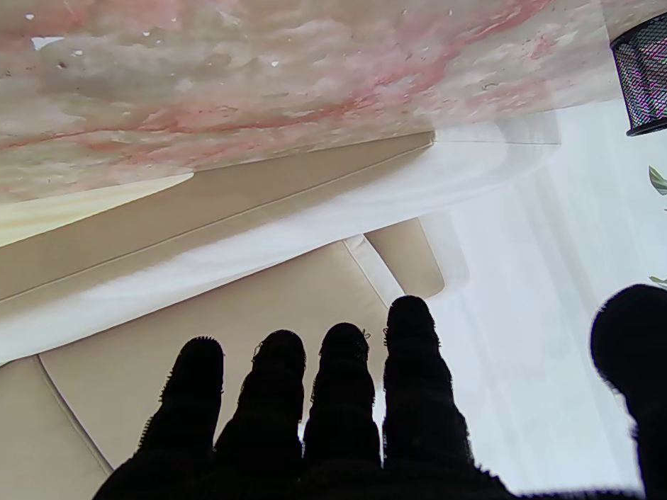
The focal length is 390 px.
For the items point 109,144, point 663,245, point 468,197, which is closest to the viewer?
point 109,144

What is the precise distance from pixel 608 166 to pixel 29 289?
3.129ft

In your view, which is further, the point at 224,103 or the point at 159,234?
the point at 159,234

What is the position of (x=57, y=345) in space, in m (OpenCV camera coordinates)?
(-0.310, 0.107, 0.437)

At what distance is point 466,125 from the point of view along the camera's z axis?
24.53 inches

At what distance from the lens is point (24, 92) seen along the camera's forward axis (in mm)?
236

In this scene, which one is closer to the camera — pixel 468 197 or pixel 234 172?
pixel 234 172

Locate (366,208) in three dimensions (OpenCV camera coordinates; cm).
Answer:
(4.8, -6.0, 56.3)

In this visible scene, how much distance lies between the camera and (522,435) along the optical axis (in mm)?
581

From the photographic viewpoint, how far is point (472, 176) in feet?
2.07

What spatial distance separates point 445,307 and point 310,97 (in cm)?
37.2

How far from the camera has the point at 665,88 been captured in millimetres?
363

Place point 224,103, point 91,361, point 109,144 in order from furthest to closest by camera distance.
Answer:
point 91,361 → point 109,144 → point 224,103

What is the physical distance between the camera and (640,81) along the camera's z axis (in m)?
0.38

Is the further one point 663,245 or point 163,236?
point 663,245

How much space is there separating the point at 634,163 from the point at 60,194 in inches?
38.21

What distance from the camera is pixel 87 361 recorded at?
441 mm

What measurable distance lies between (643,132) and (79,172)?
0.58 m

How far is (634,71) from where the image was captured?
1.239 ft

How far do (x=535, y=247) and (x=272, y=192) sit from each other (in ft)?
1.48

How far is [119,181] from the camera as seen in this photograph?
1.508 ft

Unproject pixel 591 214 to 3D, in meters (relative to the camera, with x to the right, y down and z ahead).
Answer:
(0.488, -0.068, 0.721)

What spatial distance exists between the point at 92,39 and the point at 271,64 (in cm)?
11.1
